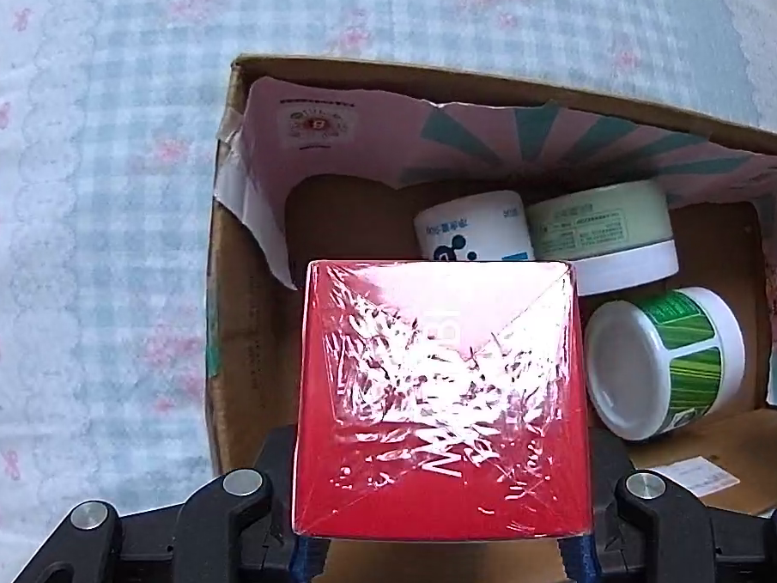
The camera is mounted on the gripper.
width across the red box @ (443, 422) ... 45 millimetres.
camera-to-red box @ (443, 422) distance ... 77 millimetres.
